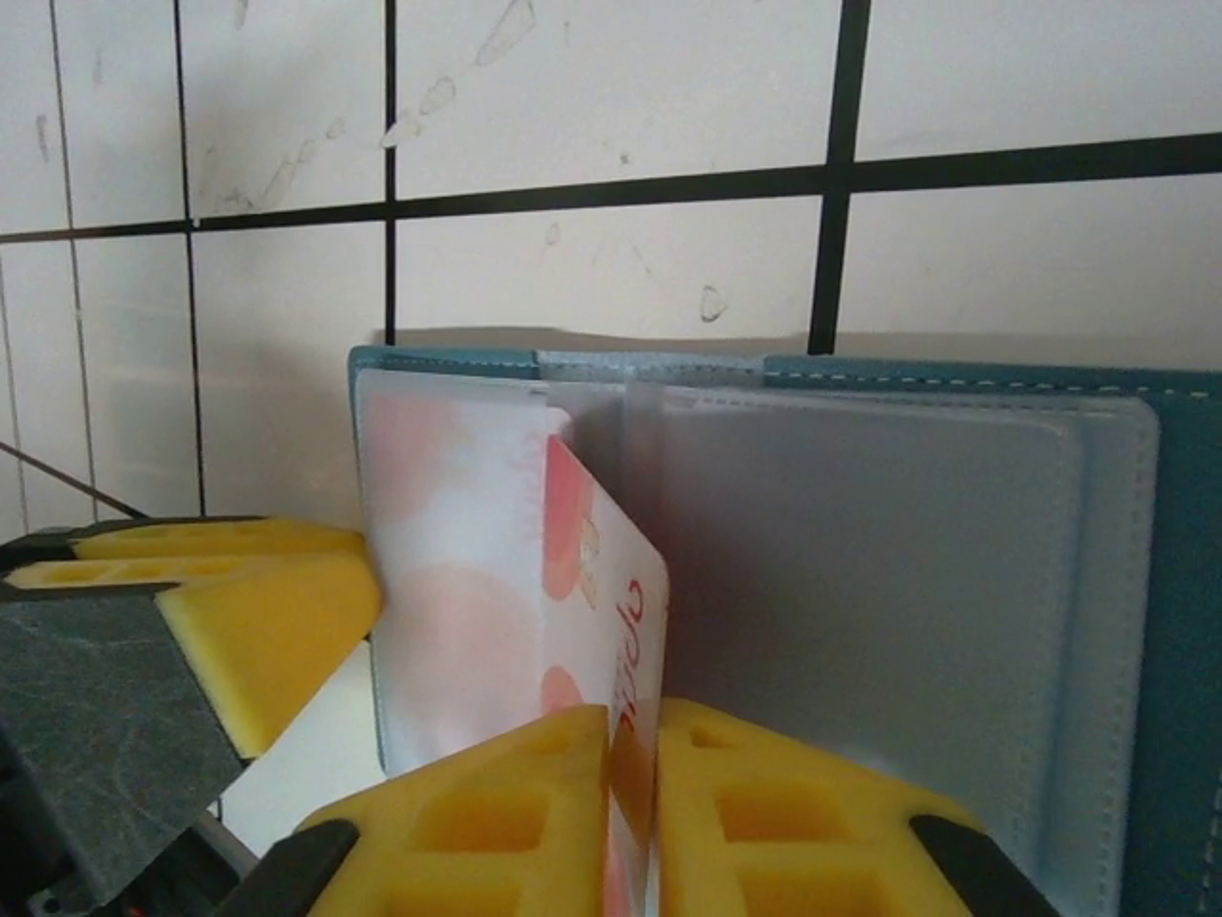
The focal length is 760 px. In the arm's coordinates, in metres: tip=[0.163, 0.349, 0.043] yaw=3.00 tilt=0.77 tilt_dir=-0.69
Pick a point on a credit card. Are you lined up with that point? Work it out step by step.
Credit card: pixel (608, 575)
Spot straight below the gripper: (740, 679)
Gap right in the picture ≈ -0.006 m
Gap up in the picture ≈ 0.019 m
Picture right, in the arm's axes = (cos(yaw), sin(yaw)) = (cos(3.00), sin(3.00)) = (-0.990, 0.141)
Picture up, in the arm's axes = (-sin(yaw), cos(yaw)) = (-0.141, -0.990)
Move = gap right × picture right + gap up × picture up = -0.006 × (-0.990, 0.141) + 0.019 × (-0.141, -0.990) = (0.003, -0.020) m
Goal = tip + move = (0.163, 0.349) + (0.003, -0.020) = (0.166, 0.329) m
Distance to move = √(0.003² + (-0.020)²) = 0.02022 m
Lined up (within 0.02 m)? 0.02022 ≥ 0.02, so no
